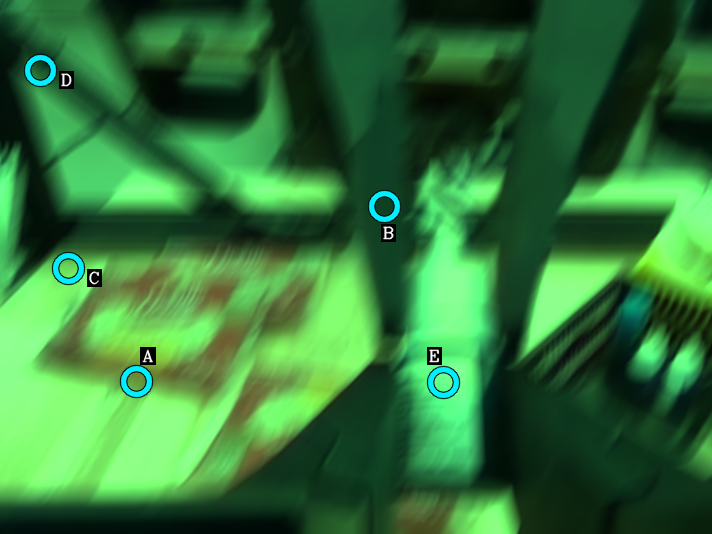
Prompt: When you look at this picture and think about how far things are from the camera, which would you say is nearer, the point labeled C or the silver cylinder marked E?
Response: the silver cylinder marked E

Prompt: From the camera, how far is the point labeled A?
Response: 45 centimeters

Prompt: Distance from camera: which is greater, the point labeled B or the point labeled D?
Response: the point labeled D

